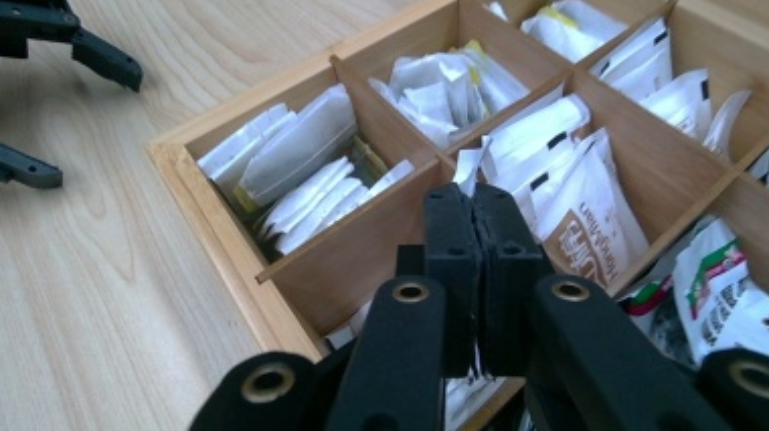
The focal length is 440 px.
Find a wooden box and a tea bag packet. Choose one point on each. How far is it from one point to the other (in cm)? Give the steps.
Wooden box: at (755, 31), depth: about 18.4 cm
Tea bag packet: at (314, 138), depth: about 18.2 cm
Offset across the image: about 19.1 cm
Depth offset = 18.4 - 18.2 = 0.2 cm
Distance = sqrt(offset across the image^2 + depth offset^2) = sqrt(19.1^2 + 0.2^2) = 19.1 cm
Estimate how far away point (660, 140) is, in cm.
16.1
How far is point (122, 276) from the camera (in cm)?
21.6
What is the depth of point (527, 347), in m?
0.08
